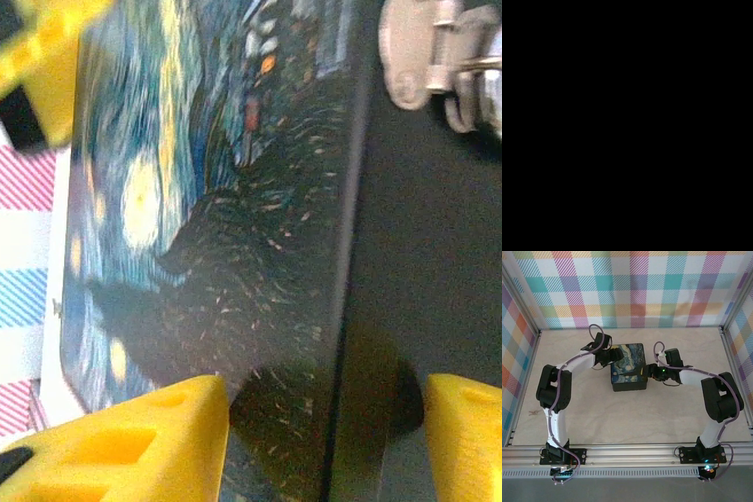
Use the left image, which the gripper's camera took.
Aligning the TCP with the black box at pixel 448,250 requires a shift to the right.
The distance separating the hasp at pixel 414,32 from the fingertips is 7 cm.
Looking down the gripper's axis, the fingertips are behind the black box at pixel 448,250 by 1 cm.
